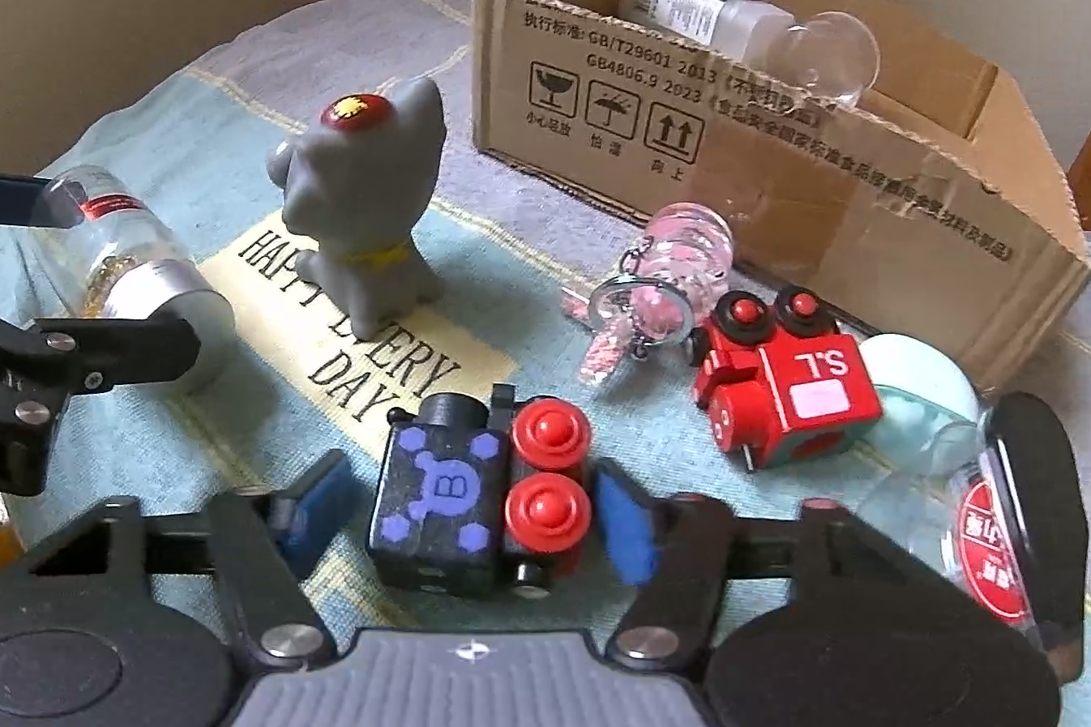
**If you extend the line from the pink keychain through the pale blue ball beyond the pale blue ball, does it keep heading right or left horizontally?**
right

**Looking from the camera, where would a wedge on the pale blue ball stop it from drifting sideways into the pink keychain, right or left?**
left

**Picture a shutter sliding up over the image from the bottom. Which gets covered first: the black toy train at pixel (485, 499) or the pink keychain?**
the black toy train

**For a person facing the camera, which one is on their right, the bottle at pixel (695, 5) or the grey cat figurine?**
the grey cat figurine

**If the photo were rotated 360 degrees, which side would the red toy train at pixel (785, 386) end up on, right or left?**
right

